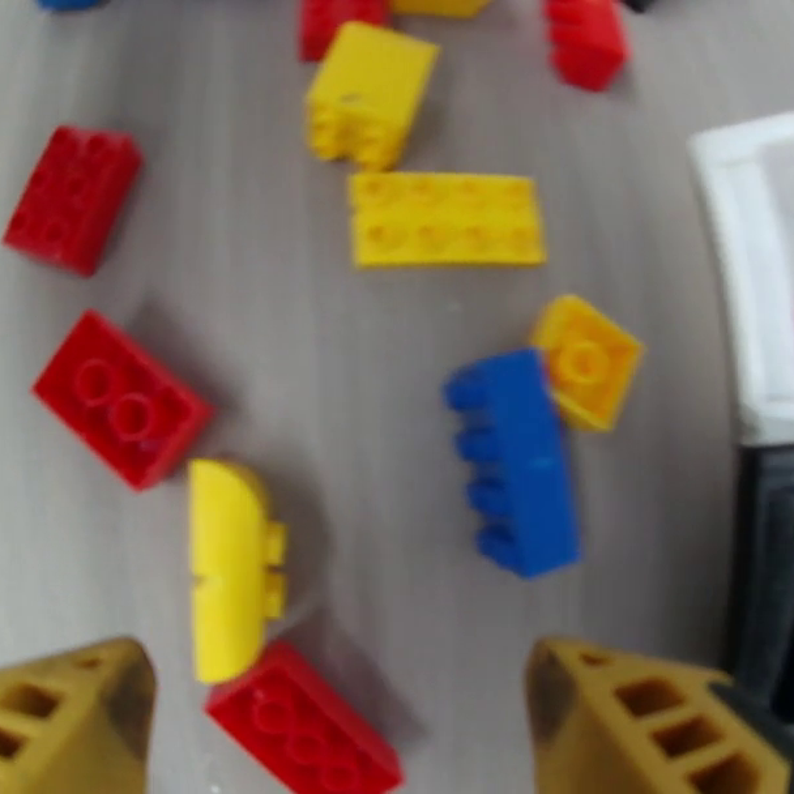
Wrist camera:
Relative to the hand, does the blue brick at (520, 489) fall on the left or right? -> right
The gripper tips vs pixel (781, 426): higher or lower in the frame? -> Lower.
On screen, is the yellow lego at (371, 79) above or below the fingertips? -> Above.
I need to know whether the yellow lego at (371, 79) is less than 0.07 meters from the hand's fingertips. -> Nope.
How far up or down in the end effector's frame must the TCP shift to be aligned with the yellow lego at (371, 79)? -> Up: 0.107 meters.
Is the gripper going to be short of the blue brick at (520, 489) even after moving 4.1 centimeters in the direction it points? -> Yep.
